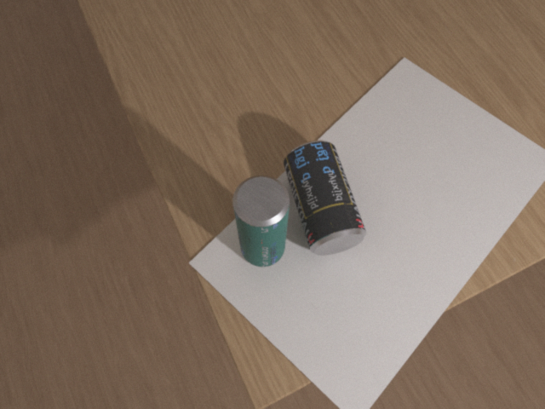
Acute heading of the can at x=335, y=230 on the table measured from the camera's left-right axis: 75 degrees
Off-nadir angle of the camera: 25 degrees
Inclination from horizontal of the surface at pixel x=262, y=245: 90 degrees
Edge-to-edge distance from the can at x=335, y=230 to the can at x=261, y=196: 2.1 cm
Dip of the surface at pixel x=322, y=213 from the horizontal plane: 25 degrees
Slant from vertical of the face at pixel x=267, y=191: 90 degrees
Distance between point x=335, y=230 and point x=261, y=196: 10.4 cm
